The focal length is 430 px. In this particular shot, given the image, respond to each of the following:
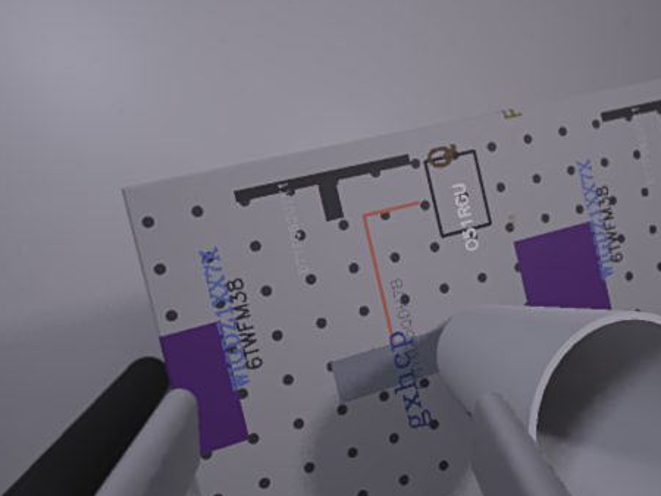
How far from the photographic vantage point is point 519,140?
27.6 cm

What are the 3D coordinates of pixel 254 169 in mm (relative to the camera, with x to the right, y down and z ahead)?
(-44, -45, 246)

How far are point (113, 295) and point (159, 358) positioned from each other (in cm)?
15.5

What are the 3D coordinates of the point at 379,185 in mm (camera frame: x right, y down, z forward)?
(30, -38, 260)

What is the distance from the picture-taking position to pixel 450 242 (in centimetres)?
26.9

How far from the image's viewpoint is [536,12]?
39.93 inches

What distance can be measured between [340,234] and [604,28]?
1177 millimetres

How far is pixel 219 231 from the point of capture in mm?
243

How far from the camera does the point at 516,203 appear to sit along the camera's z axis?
0.28 m

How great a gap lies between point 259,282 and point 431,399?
12.9cm

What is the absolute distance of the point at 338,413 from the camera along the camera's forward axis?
25.8cm

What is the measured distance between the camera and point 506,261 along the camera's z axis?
0.28 metres

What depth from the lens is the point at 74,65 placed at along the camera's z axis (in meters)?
0.83

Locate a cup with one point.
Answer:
(600, 404)
